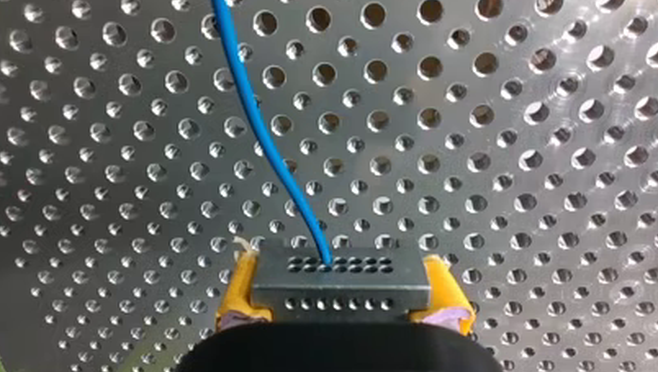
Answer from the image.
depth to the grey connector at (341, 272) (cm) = 10
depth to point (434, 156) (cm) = 21
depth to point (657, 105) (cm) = 18
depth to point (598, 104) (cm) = 19
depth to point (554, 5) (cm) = 17
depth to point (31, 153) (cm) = 22
